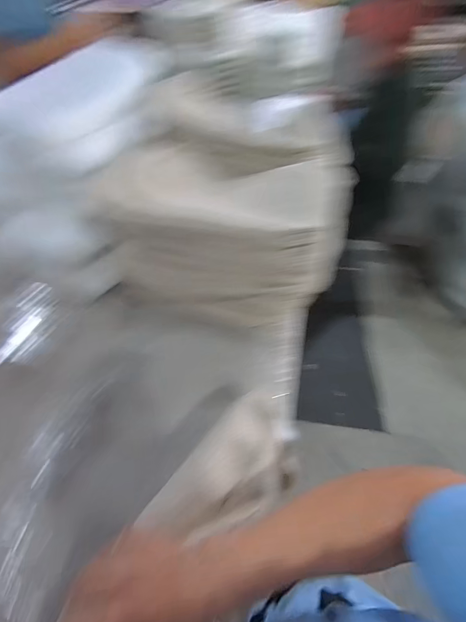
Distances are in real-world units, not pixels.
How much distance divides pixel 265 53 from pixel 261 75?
0.329 ft

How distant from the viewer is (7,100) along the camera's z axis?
2.395 ft

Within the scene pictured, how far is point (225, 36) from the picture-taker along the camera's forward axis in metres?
1.832

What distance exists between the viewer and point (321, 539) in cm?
30.5

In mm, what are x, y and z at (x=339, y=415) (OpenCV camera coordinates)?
(504, 490, 1540)

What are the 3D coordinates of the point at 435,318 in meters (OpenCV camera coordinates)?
(1.139, 0.043, 1.839)

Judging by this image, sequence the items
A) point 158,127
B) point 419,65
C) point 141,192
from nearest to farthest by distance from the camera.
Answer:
point 141,192
point 158,127
point 419,65

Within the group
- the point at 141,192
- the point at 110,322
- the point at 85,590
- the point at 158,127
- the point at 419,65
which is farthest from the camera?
the point at 419,65

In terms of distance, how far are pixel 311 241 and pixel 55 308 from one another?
26.90 inches

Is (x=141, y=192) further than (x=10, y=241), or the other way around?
(x=10, y=241)

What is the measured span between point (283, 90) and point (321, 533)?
7.212 ft

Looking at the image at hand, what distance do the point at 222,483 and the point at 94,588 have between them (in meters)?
0.179

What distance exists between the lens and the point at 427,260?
1.744 metres

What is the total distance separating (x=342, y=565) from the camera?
297mm

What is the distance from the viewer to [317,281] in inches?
28.81

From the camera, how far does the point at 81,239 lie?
34.07 inches

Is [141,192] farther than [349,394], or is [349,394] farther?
[349,394]

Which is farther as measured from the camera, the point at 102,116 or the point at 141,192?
the point at 102,116

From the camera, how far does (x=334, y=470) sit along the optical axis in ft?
4.510

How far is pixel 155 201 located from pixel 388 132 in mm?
1272

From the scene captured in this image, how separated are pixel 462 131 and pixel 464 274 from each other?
706 mm

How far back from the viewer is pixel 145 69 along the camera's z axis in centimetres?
93.7

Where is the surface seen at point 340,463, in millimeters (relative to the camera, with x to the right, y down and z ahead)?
(455, 642, 1377)
